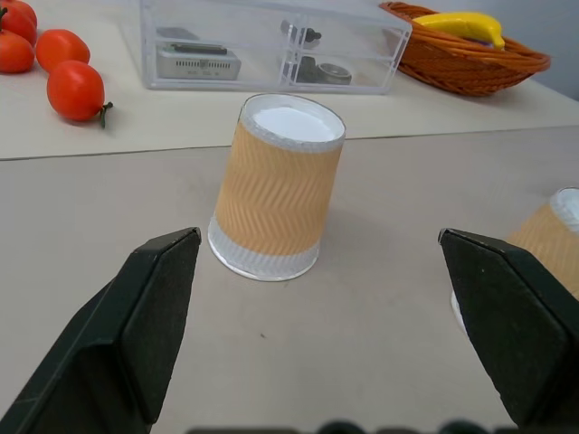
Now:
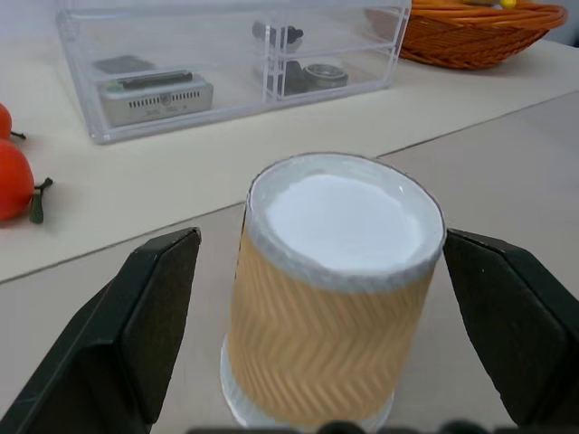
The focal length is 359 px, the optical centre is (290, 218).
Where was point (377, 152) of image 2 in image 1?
[360, 135]
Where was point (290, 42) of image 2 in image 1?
[308, 40]
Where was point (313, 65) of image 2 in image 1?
[325, 64]
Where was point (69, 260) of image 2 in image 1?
[120, 153]
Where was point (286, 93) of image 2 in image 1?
[298, 80]
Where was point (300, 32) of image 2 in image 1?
[319, 35]
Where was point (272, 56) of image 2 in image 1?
[291, 49]
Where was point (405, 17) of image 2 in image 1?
[406, 39]
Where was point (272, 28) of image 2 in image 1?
[295, 27]
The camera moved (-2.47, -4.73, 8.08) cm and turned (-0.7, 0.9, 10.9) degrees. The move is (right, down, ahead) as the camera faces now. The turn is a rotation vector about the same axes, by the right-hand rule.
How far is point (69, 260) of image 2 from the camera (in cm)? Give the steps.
In image 1: (120, 153)
Lens distortion: small
With the camera's turn undone = (120, 153) rotated by (0.7, -0.9, -10.9) degrees = (103, 182)
Parallax in y = 182 − 260 = -78 px
Pixels from centre = 182 − 218 = -36 px
Depth = (focal length × move down − pixels from centre × move ahead) / parallax = (359 × (-4.73) − (-36) × 8.08) / (-78) = (-1698.07 − (-290.88)) / (-78) = -1407.19 / (-78) = 18.0 cm
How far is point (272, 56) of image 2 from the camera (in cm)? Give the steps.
In image 1: (291, 49)
Lens distortion: small
With the camera's turn undone = (291, 49) rotated by (0.7, -0.9, -10.9) degrees = (253, 47)
Parallax in x = 253 − 272 = -19 px
Pixels from centre = 253 − 290 = -37 px
Depth = (focal length × move right − pixels from centre × move ahead) / parallax = (359 × (-2.47) − (-37) × 8.08) / (-19) = (-886.73 − (-298.96)) / (-19) = -587.77 / (-19) = 30.9 cm
